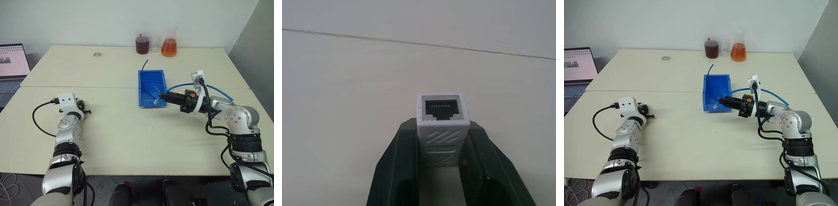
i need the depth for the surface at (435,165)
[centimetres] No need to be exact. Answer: About 9cm
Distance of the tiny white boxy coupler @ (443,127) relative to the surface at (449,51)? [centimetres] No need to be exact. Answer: About 10cm
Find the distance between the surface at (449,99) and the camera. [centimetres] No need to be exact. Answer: About 8cm
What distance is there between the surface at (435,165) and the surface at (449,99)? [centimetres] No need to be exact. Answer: About 3cm
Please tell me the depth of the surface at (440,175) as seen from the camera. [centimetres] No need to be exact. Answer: About 9cm
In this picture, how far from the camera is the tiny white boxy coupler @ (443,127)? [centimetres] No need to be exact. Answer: About 7cm
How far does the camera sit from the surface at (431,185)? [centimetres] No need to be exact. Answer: About 8cm
